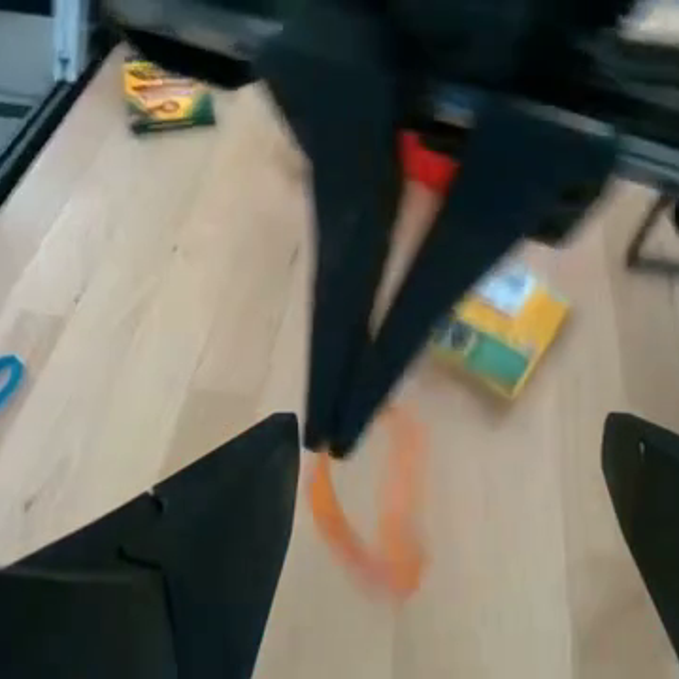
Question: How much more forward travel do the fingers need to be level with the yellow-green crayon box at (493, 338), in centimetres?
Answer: Along the gripper's pointing direction, the yellow-green crayon box at (493, 338) lies ahead of the fingertips by 29.0 cm.

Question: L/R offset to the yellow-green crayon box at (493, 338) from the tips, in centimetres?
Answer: Lining my fingers up with the yellow-green crayon box at (493, 338) takes a sideways move of 5.0 cm right.

